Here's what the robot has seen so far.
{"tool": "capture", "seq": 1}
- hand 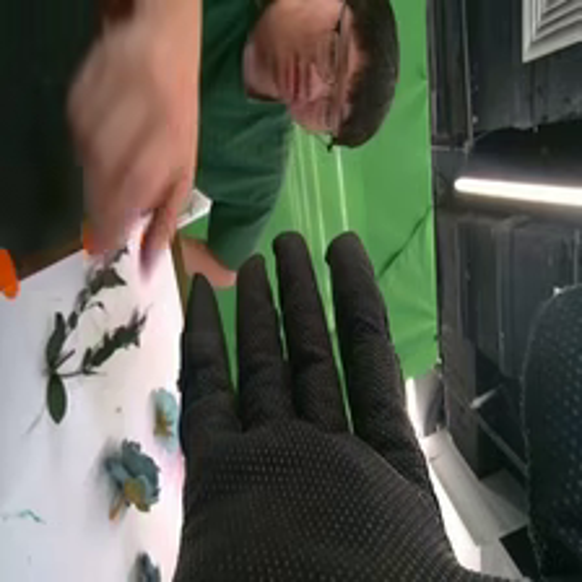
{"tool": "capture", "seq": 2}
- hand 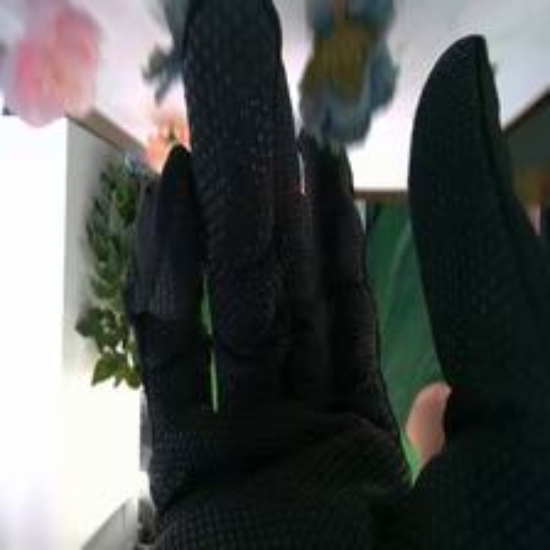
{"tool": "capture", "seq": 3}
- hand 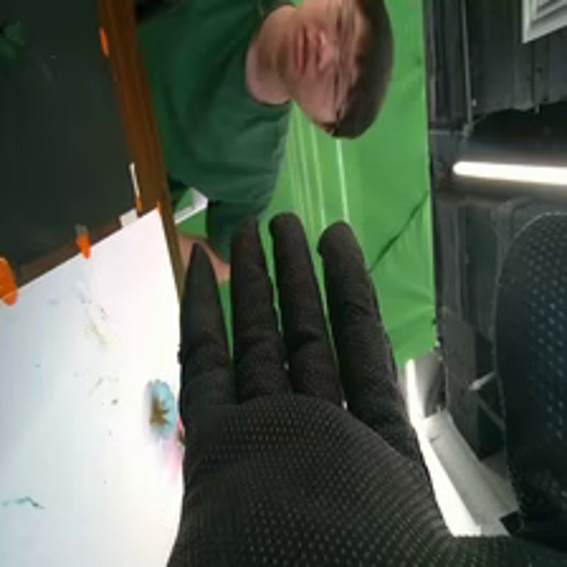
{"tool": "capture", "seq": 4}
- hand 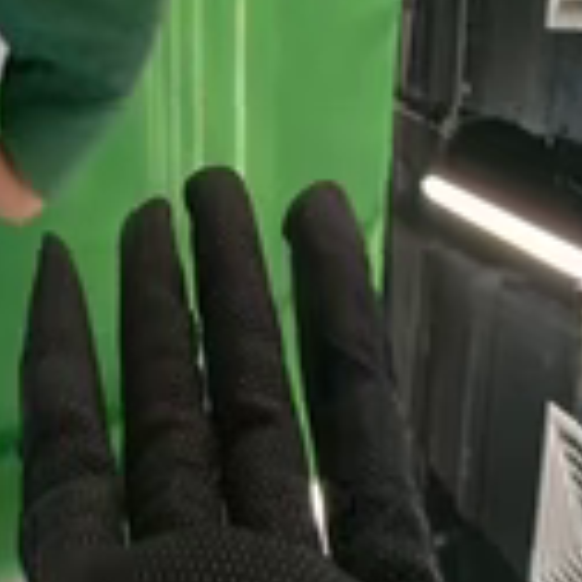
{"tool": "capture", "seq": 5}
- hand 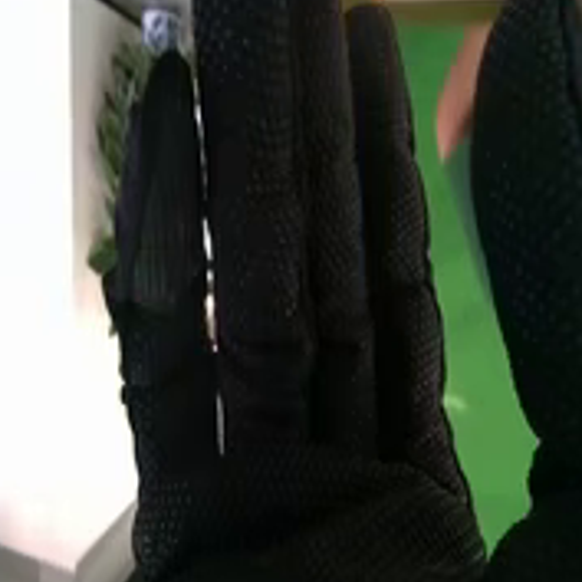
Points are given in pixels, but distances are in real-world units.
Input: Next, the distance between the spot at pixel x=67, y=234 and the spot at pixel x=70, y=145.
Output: 0.34 meters
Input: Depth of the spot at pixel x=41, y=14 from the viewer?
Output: 2.54 meters
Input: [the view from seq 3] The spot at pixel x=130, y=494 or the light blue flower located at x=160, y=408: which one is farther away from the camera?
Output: the light blue flower located at x=160, y=408
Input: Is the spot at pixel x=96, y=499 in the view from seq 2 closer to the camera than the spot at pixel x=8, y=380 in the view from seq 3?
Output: no
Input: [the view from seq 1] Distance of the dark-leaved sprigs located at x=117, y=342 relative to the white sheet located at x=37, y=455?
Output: 0.10 meters
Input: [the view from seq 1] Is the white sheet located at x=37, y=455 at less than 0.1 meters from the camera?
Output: no
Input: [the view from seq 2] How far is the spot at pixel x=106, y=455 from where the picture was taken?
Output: 3.09 meters
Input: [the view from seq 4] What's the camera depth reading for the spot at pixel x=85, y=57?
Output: 0.79 meters
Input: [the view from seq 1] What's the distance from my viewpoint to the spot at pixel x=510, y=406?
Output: 2.79 meters
